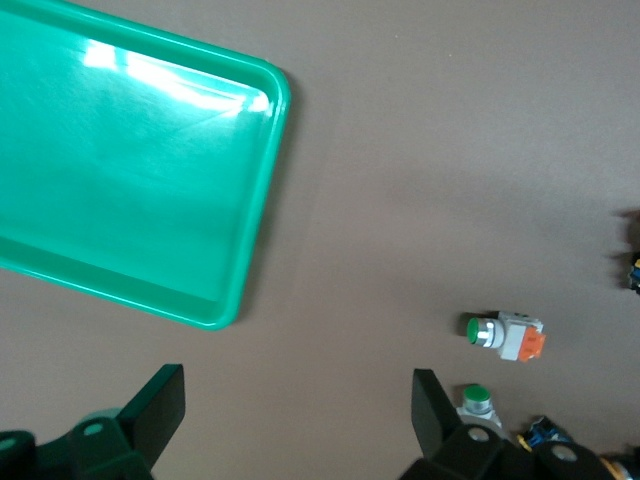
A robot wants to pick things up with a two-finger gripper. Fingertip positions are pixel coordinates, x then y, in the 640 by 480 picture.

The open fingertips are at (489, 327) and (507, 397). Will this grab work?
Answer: No

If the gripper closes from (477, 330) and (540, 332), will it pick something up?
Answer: No

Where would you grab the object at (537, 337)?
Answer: [[495, 355], [505, 303]]

